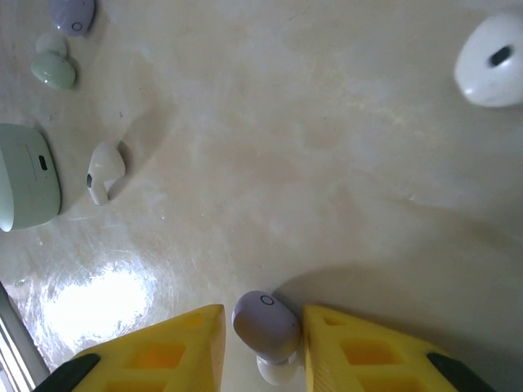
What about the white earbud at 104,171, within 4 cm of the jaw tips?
nope
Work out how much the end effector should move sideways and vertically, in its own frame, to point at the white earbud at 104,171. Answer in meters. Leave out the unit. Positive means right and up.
[-0.064, 0.026]
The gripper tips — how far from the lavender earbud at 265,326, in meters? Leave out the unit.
0.004
